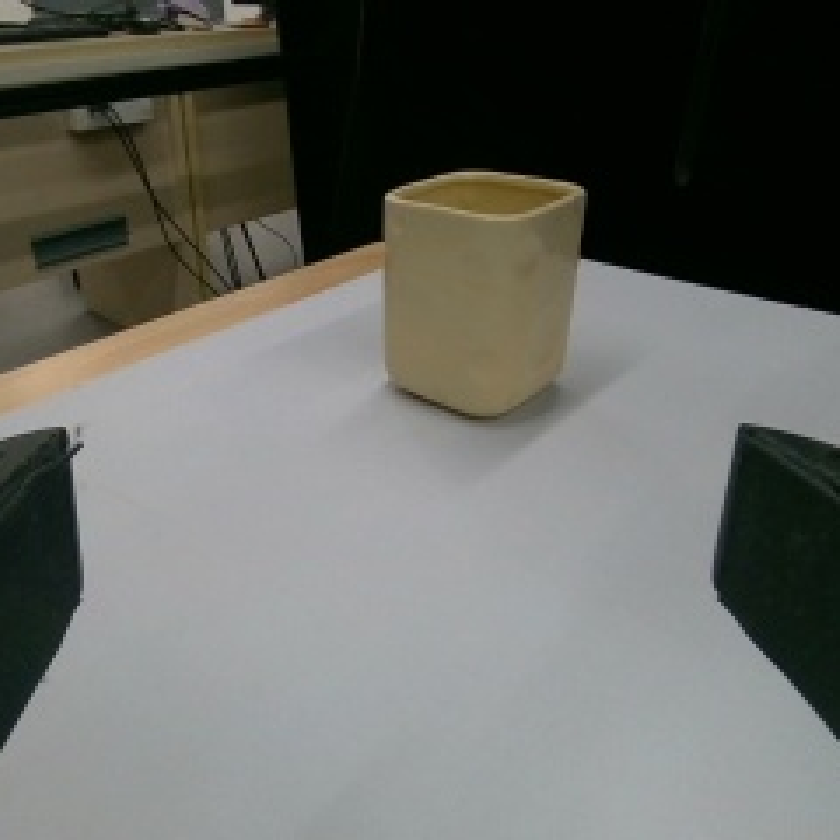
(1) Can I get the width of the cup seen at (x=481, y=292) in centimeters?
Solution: 9.9 cm
